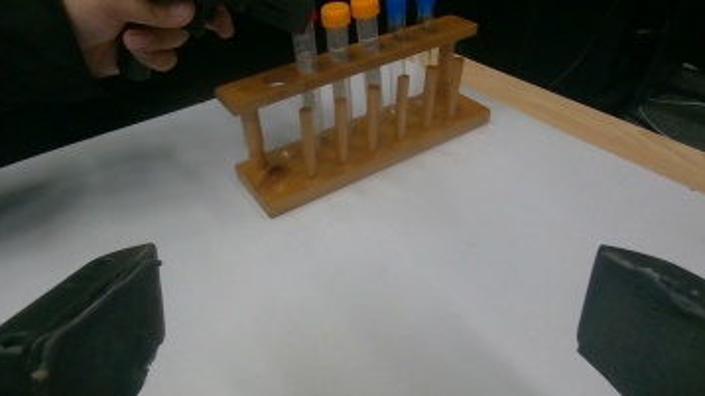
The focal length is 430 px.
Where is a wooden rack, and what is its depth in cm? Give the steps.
Position in the image: (375, 140)
Endpoints: (249, 150), (460, 80)
Size in the image = √((460 − 249)² + (150 − 80)²) = 222 px
True size ≈ 19.6 cm
Distance from the camera = focal length × true size / size in the image = 430 × 19.6 / 222 = 38.0 cm
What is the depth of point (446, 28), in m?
0.374
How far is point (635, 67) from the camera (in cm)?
136.0
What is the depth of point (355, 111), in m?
0.448
